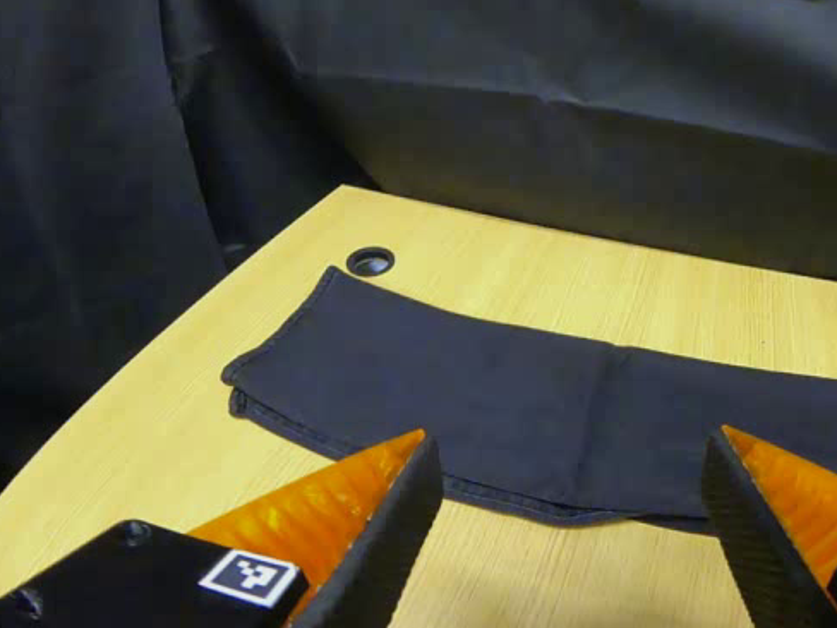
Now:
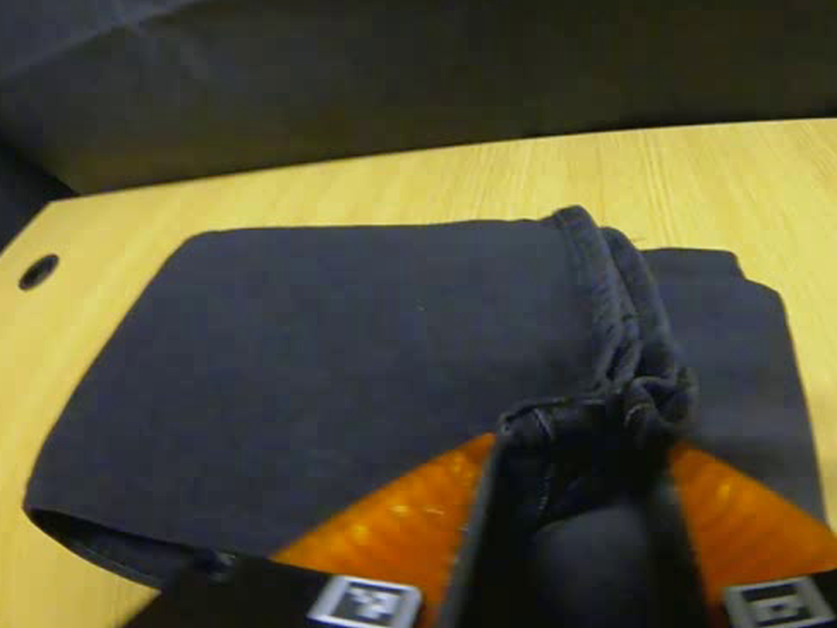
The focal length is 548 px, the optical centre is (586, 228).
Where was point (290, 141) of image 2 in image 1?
[625, 225]
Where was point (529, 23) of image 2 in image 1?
[832, 208]
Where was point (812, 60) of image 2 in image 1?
out of view
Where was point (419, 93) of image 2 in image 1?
[739, 226]
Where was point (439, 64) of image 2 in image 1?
[764, 214]
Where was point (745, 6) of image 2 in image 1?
out of view
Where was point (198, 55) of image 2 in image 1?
[587, 142]
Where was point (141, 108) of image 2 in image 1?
[504, 156]
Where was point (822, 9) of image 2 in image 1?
out of view
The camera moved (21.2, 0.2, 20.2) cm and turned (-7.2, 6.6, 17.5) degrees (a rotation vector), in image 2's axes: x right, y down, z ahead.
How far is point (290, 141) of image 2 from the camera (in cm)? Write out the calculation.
Same point in image 1: (625, 225)
Lens distortion: too large to triangulate
Depth ≈ 41.9 cm
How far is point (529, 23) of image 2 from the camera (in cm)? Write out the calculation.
Same point in image 1: (832, 208)
Lens distortion: too large to triangulate
Depth ≈ 36.3 cm
